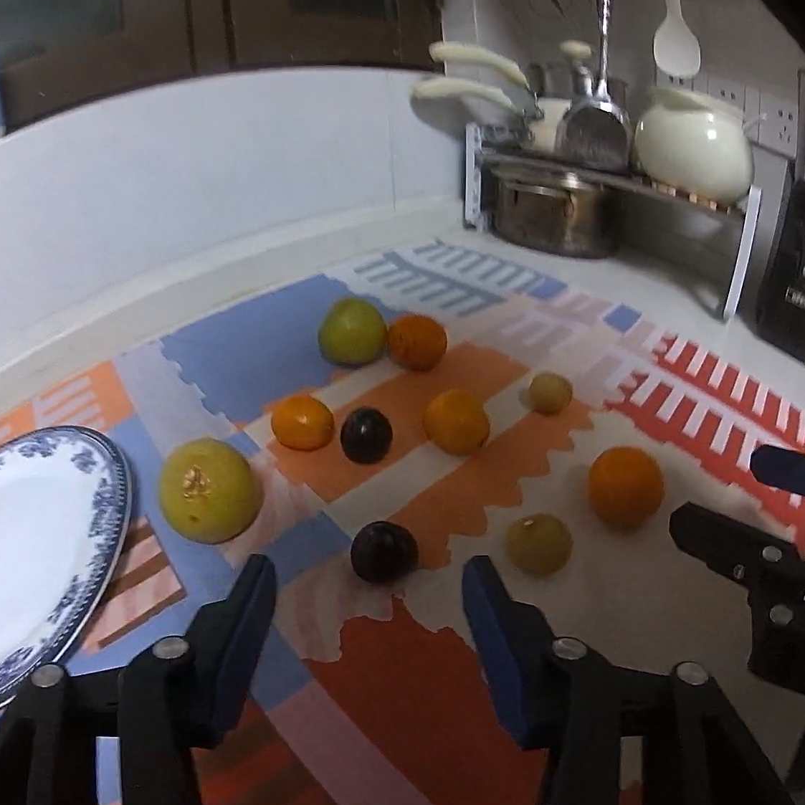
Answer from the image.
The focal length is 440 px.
Query: What width must the gripper clear to close on the small orange at 454,420? Answer in mm. Digits only.
Result: 33
Query: What depth would a depth sensor at the camera report for the small orange at 454,420? Answer in mm. Digits only.
Result: 225
Query: Give me the direct distance from the blue-patterned plate at 5,568 to the small orange at 454,420. Answer in mm. Digits only.
Result: 272
